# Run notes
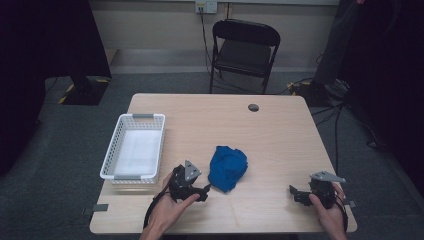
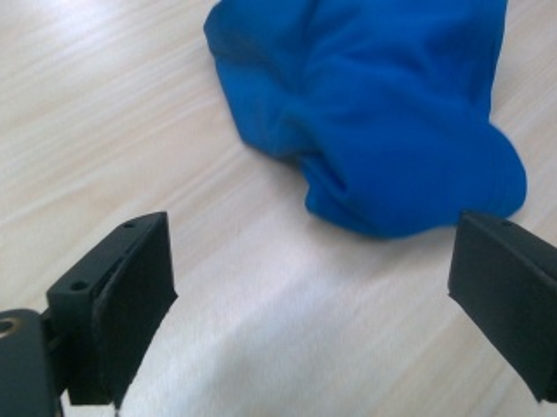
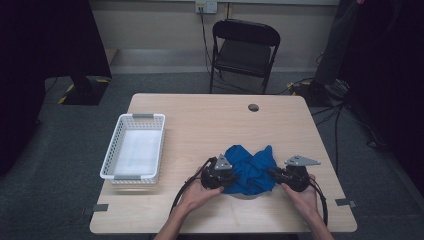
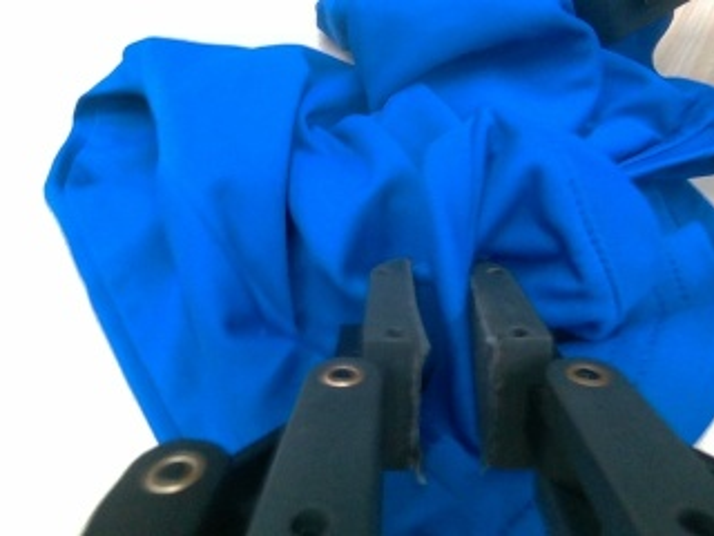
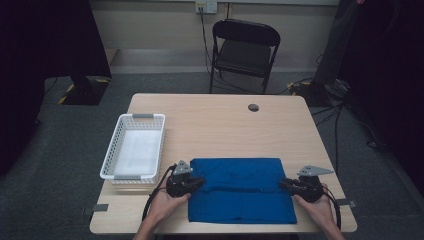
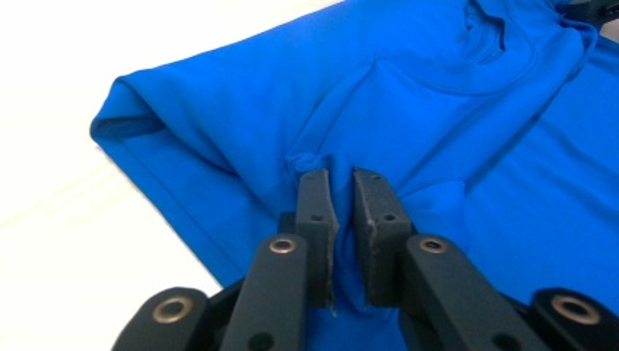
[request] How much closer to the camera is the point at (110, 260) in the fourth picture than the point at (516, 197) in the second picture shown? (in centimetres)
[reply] 4.1 cm
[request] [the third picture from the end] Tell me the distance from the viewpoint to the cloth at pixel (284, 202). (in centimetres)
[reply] 10.7 cm
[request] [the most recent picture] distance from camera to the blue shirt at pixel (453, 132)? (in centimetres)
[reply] 13.5 cm
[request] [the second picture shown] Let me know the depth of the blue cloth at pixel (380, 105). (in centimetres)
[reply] 13.3 cm
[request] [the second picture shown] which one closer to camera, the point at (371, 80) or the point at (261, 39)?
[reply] The point at (371, 80)
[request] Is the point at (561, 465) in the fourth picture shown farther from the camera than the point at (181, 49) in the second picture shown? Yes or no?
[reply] No
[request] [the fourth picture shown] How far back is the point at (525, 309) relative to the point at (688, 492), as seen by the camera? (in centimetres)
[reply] 3.3 cm
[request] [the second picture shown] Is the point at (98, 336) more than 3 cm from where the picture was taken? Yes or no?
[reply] Yes
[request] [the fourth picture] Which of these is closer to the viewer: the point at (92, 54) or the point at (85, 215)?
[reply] The point at (85, 215)
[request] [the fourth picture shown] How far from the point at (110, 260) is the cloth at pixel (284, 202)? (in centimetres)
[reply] 4.0 cm
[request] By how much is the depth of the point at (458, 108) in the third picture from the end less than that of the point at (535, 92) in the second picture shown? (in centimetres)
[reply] 7.8 cm
